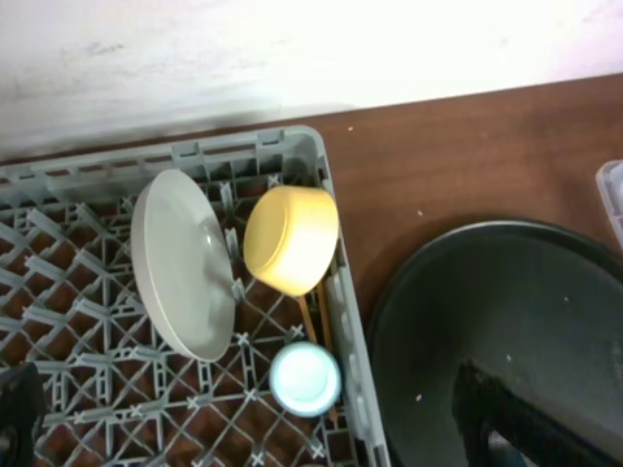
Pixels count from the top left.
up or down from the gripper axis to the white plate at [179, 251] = Down
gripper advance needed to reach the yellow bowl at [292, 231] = 285 millimeters
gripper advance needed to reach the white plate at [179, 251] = 307 millimeters
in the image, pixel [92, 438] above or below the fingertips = Below
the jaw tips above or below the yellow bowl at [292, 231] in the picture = Below
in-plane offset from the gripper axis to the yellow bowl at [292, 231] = Right by 38 millimeters, then down by 100 millimeters
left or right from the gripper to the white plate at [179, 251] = Left
